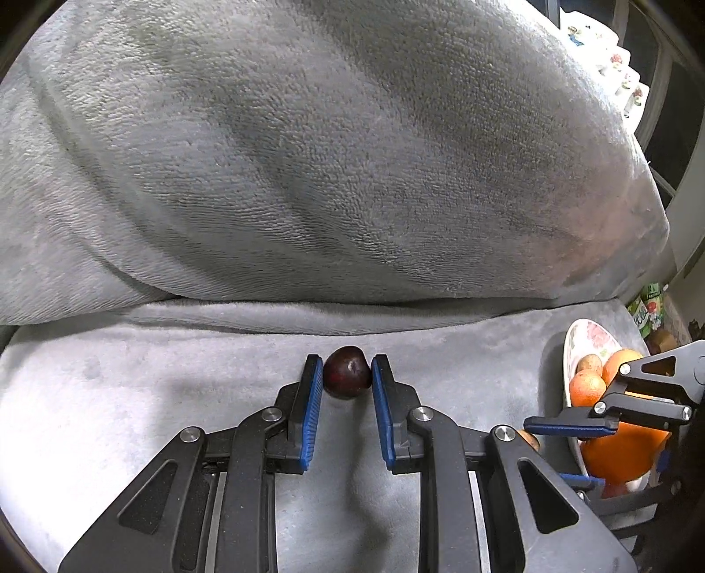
In camera coordinates, pixel [422, 345] has a depth of 16.5 cm.
Pixel [273, 331] and pixel [243, 376] are 3.1 cm apart.
Of pixel [208, 304] and pixel [468, 194], the one with the larger depth is pixel [208, 304].
In this image, the depth of pixel [467, 134] is roughly 7.3 cm.
In camera coordinates, pixel [243, 376] has a depth of 12.6 cm.
From the look of it, pixel [273, 331] is 14.6 cm from the camera.
